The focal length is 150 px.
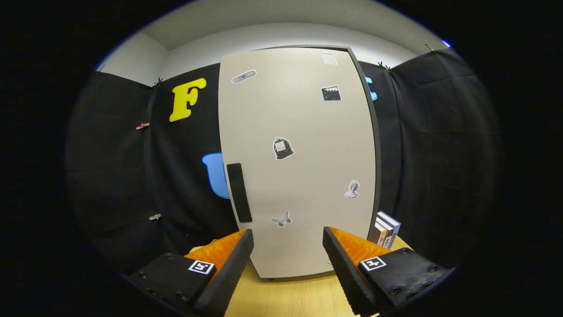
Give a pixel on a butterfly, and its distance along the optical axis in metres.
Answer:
(282,221), 0.329 metres

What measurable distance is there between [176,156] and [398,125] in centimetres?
149.5

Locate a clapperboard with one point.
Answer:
(331, 93)

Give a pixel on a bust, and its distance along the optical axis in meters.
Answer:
[352, 189], 0.324 meters

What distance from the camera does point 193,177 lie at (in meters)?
0.775

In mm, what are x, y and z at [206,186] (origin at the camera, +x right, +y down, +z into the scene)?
(-430, 174, 777)

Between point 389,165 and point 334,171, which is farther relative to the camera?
point 389,165

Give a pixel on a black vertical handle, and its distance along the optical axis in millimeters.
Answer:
(239, 192), 325 millimeters

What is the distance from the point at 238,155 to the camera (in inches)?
12.69

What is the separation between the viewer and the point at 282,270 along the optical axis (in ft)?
1.128

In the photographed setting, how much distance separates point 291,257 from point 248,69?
0.580 metres

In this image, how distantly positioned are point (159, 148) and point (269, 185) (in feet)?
2.853

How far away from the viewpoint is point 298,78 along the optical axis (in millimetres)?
314

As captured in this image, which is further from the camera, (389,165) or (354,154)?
(389,165)

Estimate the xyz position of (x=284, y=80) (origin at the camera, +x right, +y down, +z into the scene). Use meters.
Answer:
(0.007, -0.210, 0.314)

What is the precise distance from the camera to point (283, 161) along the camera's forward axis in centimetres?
32.2

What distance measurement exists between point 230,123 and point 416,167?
112.4 cm

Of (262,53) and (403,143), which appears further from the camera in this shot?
(403,143)

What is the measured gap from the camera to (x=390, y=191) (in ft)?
2.772

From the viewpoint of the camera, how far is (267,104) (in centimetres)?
31.7

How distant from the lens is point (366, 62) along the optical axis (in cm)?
80.6
